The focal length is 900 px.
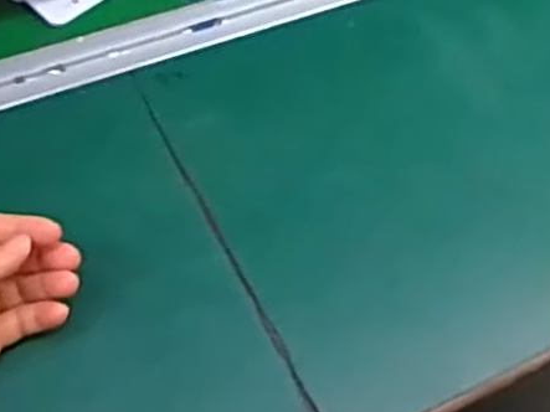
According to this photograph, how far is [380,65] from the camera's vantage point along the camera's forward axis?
2.074ft

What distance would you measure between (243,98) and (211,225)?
0.108 metres

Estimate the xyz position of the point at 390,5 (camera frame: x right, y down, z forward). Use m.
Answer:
(0.087, -0.152, 0.665)

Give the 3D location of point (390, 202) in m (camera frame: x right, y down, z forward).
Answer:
(0.074, -0.003, 0.577)

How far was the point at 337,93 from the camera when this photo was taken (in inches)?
24.30

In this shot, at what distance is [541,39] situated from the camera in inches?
25.65

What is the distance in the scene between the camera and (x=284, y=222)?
553 mm

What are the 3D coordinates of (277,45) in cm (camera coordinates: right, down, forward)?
(0.2, -11.7, 63.7)

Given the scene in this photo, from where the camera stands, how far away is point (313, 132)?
597 millimetres

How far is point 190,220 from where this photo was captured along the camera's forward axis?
0.537 metres

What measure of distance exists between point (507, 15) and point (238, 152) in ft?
0.796

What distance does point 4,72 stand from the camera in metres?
0.602

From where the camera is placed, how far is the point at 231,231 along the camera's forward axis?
53.9cm

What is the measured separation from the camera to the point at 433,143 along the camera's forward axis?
60.3 centimetres

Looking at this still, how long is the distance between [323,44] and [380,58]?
0.140 feet

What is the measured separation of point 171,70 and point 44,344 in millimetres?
218
